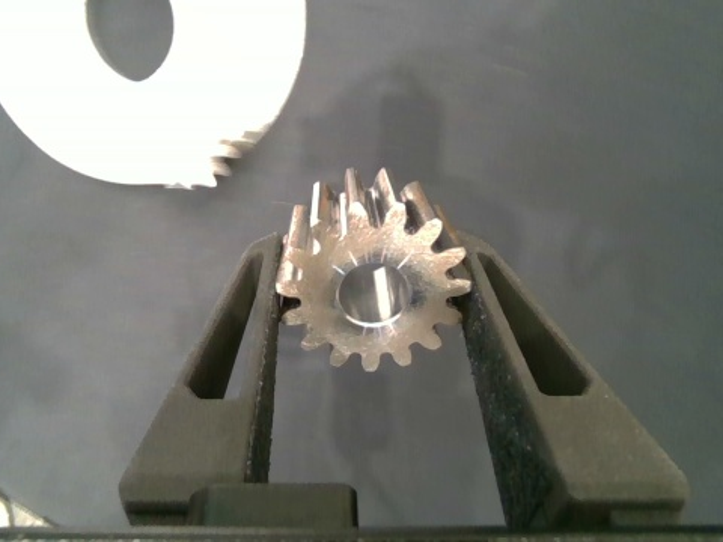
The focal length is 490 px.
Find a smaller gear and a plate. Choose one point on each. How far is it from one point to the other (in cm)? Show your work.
Smaller gear: pixel (369, 289), depth: about 10.6 cm
Plate: pixel (226, 104), depth: about 21.1 cm
Difference across the image: about 9.2 cm
Depth difference = 21.1 - 10.6 = 10.5 cm
Distance = sqrt(difference across the image^2 + depth difference^2) = sqrt(9.2^2 + 10.5^2) = 14.0 cm
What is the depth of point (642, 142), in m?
0.200
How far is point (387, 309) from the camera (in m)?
0.108
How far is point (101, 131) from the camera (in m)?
0.223
